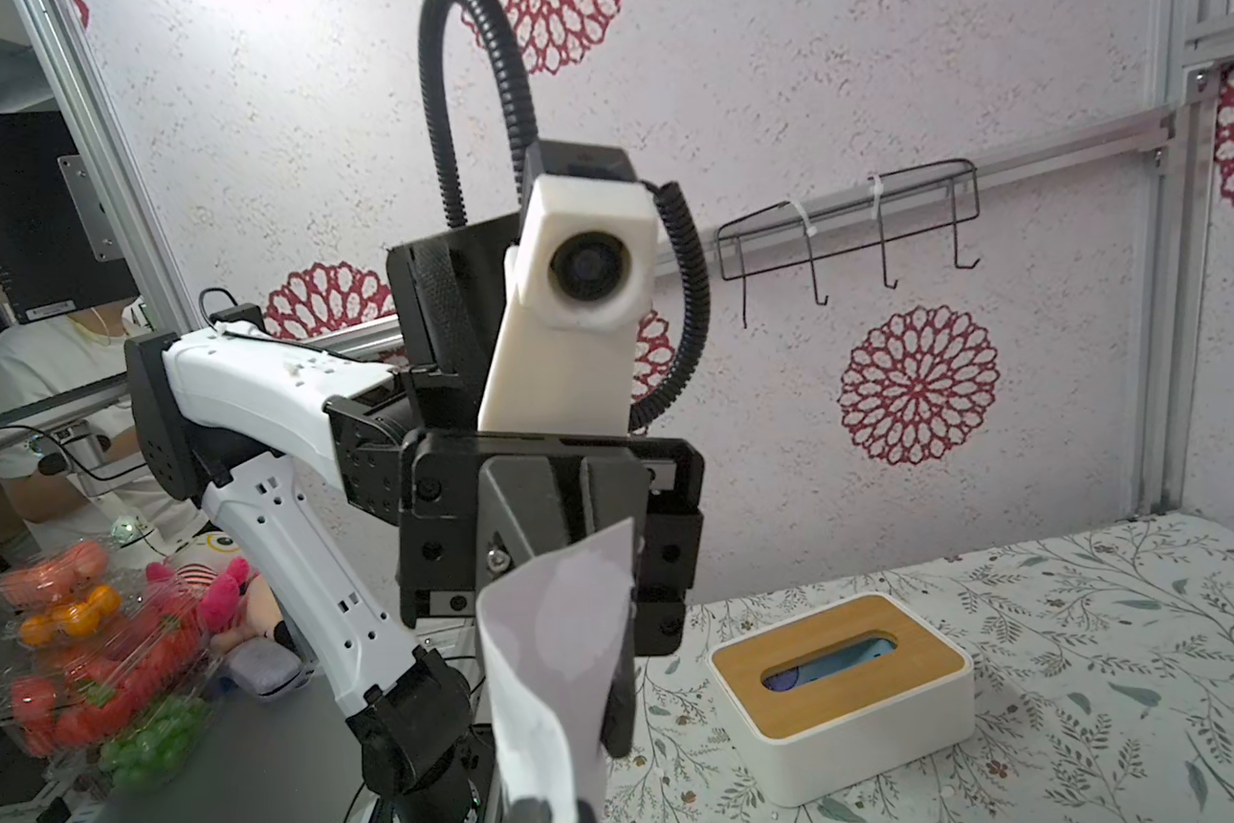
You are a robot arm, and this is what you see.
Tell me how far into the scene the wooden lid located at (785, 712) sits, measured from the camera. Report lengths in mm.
Approx. 495 millimeters
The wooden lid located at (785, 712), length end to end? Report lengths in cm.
Approx. 16.8 centimeters
